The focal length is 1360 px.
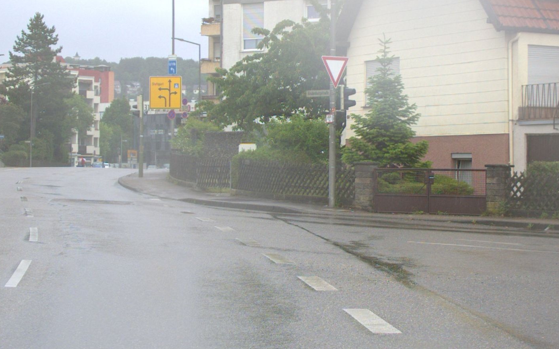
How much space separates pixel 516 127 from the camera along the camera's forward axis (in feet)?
108

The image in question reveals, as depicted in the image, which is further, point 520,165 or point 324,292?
point 520,165

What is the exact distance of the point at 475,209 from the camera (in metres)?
29.5

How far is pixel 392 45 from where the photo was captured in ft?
123

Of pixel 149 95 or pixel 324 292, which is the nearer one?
pixel 324 292

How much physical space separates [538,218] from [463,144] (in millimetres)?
6770

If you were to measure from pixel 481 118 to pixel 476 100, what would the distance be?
0.48 metres

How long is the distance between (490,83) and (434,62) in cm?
242

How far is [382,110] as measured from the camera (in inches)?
1491

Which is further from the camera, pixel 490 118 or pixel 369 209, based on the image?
pixel 490 118

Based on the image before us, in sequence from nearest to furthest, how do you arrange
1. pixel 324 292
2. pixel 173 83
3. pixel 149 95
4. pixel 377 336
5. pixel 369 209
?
pixel 377 336, pixel 324 292, pixel 369 209, pixel 149 95, pixel 173 83

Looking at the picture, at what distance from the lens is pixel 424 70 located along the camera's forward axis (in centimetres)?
3616

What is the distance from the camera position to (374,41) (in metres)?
38.3

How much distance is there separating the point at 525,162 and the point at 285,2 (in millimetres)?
32439

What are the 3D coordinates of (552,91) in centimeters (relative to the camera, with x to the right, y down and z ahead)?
(659, -199, 3299)

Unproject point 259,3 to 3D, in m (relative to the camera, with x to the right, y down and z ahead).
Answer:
(-0.96, -8.10, 64.73)

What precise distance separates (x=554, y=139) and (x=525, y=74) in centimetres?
180

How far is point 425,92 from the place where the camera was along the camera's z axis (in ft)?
118

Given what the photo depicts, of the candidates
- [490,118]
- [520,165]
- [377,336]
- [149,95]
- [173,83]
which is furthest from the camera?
[173,83]

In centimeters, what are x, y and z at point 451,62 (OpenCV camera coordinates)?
(443, -287, 3505)

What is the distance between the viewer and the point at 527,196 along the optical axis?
2888 cm

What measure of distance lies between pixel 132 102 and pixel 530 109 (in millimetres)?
32173

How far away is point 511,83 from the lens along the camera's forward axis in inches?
1297
